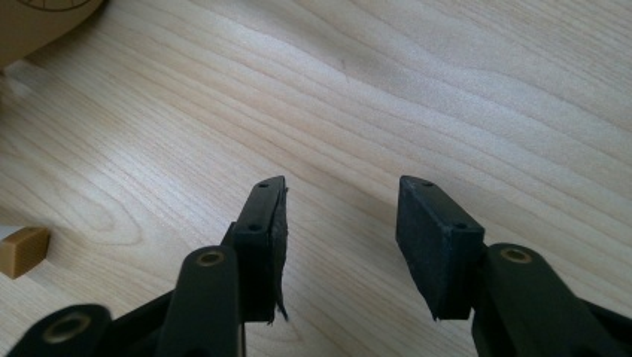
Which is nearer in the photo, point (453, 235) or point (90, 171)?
point (453, 235)

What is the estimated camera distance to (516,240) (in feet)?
0.39

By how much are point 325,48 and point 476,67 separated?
59 millimetres

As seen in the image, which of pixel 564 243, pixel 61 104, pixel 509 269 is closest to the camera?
pixel 509 269

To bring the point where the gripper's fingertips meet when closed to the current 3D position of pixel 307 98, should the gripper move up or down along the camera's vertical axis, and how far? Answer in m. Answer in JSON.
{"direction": "up", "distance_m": 0.038}

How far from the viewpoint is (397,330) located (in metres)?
0.12

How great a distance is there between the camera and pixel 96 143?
0.14 m

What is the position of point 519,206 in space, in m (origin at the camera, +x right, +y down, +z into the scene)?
(0.076, 0.010, 0.120)

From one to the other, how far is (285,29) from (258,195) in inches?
3.13

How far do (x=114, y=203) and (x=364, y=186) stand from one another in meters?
0.10

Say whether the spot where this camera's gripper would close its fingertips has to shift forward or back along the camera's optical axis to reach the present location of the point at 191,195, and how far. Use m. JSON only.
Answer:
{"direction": "forward", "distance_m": 0.019}

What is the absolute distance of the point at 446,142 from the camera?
4.87 inches

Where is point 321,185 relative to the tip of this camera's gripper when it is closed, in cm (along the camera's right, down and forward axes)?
(-0.7, -0.4, 1.5)

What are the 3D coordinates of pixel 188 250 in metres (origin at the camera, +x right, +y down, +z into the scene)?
(-0.051, 0.029, 0.131)

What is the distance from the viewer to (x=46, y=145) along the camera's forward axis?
0.14 metres

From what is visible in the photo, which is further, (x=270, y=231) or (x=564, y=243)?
(x=564, y=243)

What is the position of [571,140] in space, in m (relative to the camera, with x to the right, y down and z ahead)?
(0.095, -0.014, 0.119)

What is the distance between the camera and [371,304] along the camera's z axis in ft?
0.41

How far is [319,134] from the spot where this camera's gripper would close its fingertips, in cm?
2.9

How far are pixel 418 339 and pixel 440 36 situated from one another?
117mm

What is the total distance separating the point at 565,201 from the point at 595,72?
0.05 m

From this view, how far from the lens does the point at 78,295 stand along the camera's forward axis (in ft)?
0.44

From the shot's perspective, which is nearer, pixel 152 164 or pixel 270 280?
pixel 270 280

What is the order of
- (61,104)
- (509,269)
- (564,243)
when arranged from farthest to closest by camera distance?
(61,104) → (564,243) → (509,269)

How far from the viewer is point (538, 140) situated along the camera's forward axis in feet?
0.40

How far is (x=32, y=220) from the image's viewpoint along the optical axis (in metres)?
0.14

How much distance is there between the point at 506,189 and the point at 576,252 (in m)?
0.03
